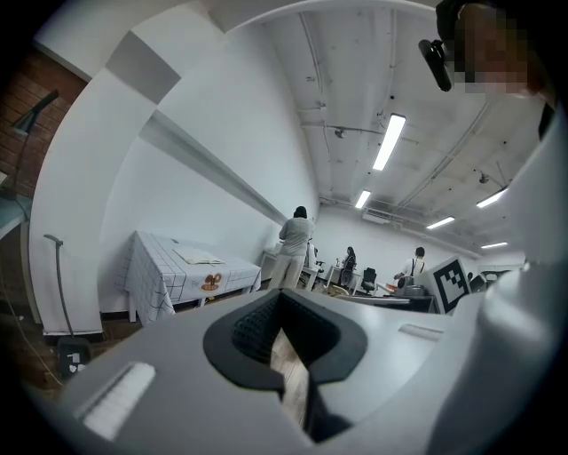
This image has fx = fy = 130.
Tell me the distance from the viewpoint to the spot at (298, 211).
Approx. 6.5 ft.
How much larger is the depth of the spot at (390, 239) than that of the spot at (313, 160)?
Approx. 4.6 ft.
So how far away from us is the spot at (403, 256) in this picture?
Approx. 13.6 ft.
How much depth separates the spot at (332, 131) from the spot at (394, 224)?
Approx. 6.8 ft.
